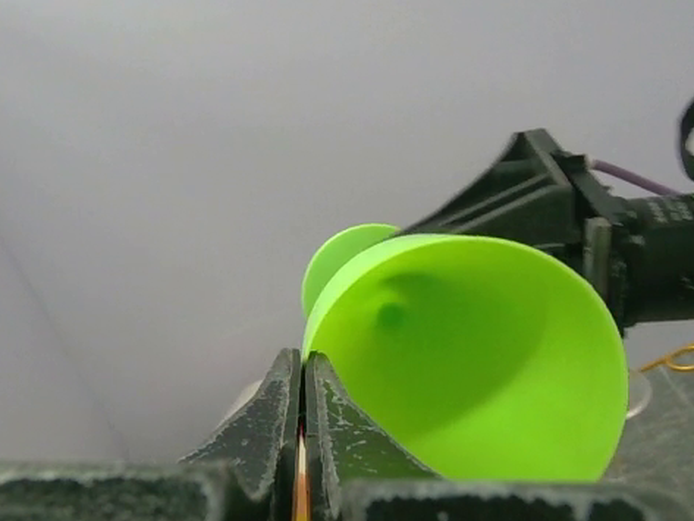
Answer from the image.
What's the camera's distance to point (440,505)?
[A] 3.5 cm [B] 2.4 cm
A
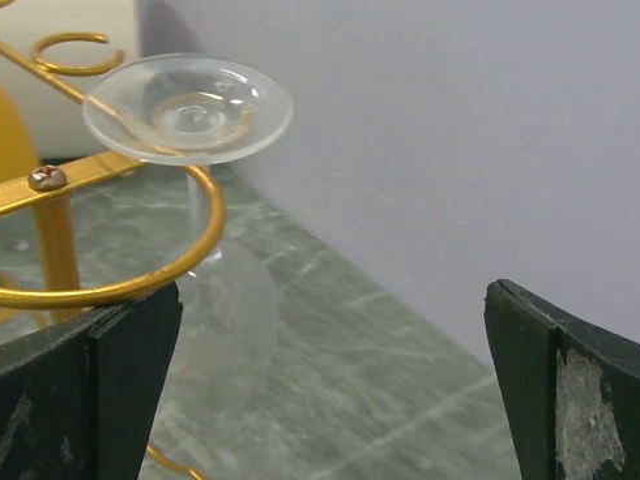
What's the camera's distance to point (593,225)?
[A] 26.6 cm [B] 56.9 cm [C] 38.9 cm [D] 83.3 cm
C
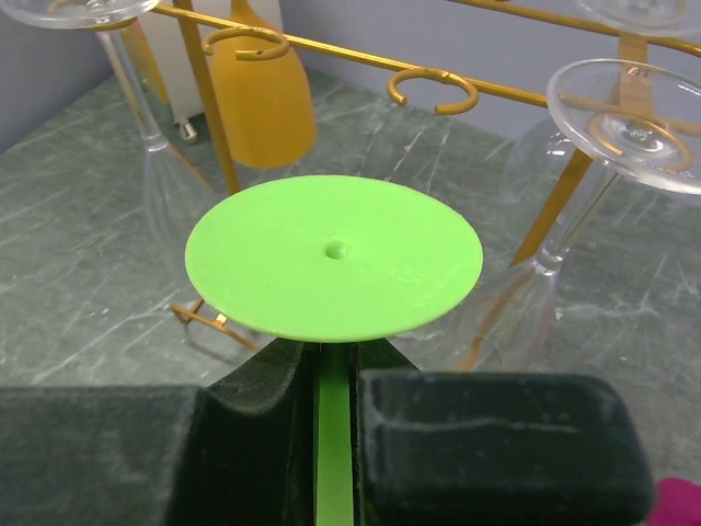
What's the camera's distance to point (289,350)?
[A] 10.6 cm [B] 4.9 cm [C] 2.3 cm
A
